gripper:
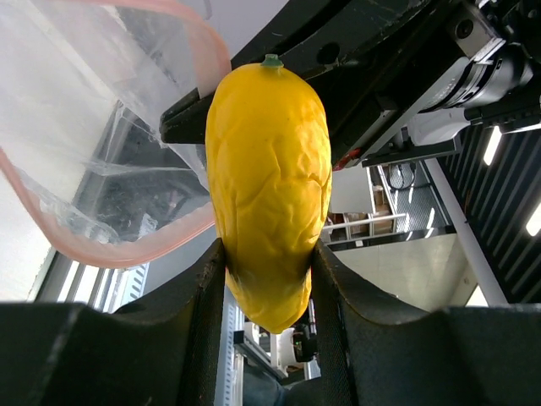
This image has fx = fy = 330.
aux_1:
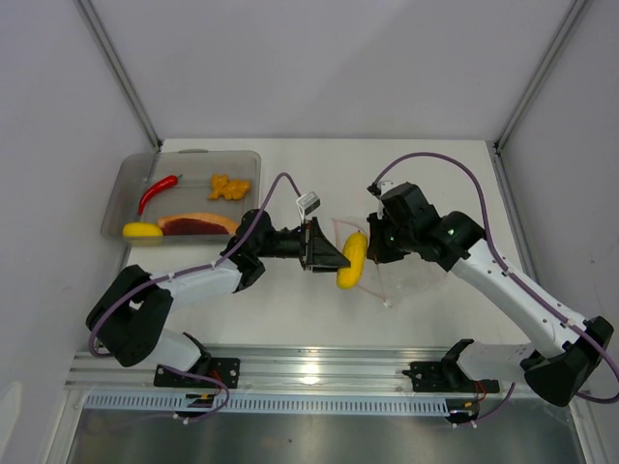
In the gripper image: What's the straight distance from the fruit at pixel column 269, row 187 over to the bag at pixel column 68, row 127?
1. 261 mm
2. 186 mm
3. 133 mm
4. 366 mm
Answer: 4. 366 mm
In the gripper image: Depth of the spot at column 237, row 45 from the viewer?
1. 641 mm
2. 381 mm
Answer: 1. 641 mm
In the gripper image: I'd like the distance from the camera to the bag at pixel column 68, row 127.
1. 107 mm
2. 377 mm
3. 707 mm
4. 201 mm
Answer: 2. 377 mm
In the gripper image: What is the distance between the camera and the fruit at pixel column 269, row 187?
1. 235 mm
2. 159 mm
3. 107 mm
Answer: 3. 107 mm
